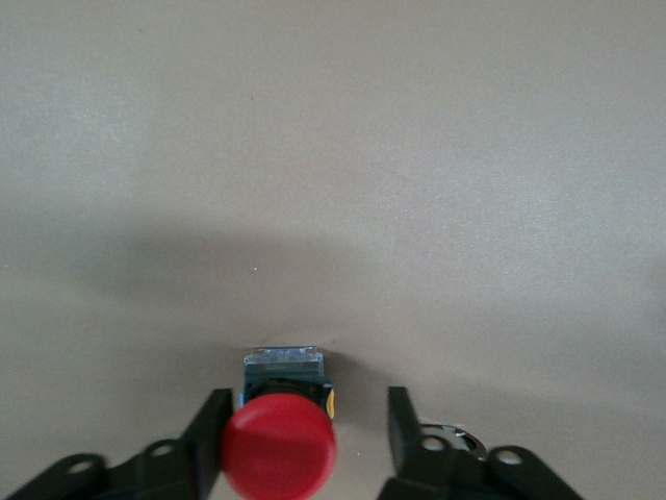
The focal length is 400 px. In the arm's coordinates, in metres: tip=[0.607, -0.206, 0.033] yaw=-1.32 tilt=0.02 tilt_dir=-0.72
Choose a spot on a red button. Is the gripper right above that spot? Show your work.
Red button: at (278, 440)
Going straight down, the gripper lands at: (310, 407)
Offset right in the image ≈ -0.010 m
Offset up in the image ≈ 0.000 m
Image right, in the arm's axes = (cos(yaw), sin(yaw)) = (cos(-1.32), sin(-1.32)) = (0.248, -0.969)
Image up, in the arm's axes = (-sin(yaw), cos(yaw)) = (0.969, 0.248)
Move = offset right × image right + offset up × image up = -0.010 × (0.248, -0.969) + 0.000 × (0.969, 0.248) = (-0.002, 0.010) m
Goal = tip + move = (0.607, -0.206) + (-0.002, 0.010) = (0.605, -0.196) m
Length of the move = √((-0.002)² + 0.010²) = 0.010 m
Lined up (within 0.02 m)? 0.010 < 0.02, so yes
